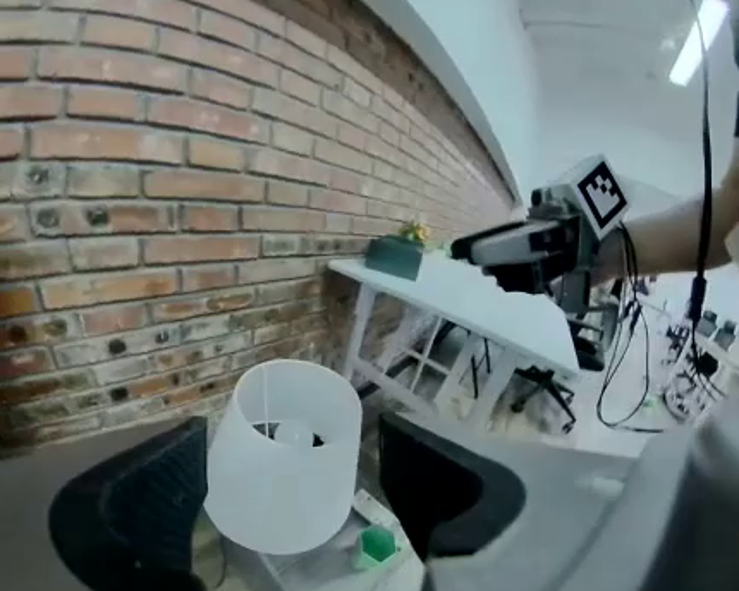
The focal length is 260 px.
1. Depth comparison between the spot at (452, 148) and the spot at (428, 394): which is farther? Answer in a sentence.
The spot at (428, 394) is further away.
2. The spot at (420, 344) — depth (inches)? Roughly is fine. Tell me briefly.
Looks like 71 in.
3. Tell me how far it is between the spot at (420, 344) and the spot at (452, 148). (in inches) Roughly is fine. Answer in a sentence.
It comes to 48 in.
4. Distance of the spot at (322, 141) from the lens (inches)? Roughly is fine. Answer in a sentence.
It's 22 in away.
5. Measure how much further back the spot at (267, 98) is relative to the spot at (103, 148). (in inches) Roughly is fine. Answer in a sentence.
It's 7 in farther away.
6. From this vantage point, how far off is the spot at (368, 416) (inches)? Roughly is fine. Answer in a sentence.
The depth is 48 in.
